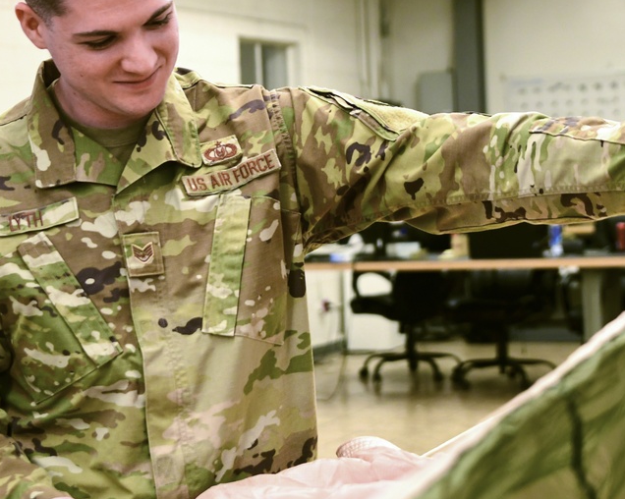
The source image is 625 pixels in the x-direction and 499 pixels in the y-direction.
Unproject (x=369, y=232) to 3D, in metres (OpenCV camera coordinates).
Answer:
(0.35, -0.11, 6.42)

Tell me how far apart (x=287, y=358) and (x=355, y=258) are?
459cm

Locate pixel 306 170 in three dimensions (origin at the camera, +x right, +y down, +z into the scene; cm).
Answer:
(-1, -11, 140)

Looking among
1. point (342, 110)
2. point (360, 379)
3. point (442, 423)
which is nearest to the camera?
point (342, 110)

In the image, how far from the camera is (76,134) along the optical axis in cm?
131

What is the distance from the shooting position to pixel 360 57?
8.87m

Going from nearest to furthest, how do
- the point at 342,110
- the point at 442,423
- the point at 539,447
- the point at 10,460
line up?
the point at 539,447, the point at 10,460, the point at 342,110, the point at 442,423

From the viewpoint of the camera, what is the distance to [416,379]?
6.57m

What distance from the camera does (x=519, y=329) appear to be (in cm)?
812

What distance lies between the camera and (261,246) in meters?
1.34

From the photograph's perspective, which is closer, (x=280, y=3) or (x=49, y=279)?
(x=49, y=279)

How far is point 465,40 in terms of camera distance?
29.4ft

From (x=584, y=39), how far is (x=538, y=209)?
7991mm

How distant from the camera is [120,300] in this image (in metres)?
1.29

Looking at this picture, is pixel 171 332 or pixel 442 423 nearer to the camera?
pixel 171 332

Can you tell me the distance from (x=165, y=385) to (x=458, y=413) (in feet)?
14.3

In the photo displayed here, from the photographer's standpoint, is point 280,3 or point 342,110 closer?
point 342,110

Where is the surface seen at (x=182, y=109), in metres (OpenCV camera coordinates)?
(-0.17, -0.18, 1.36)

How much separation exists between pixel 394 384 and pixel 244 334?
17.1 feet

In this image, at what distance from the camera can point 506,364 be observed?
625 centimetres

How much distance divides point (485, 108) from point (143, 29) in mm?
8045

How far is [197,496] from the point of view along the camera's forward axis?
1267 mm

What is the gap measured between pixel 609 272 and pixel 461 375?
1123 mm
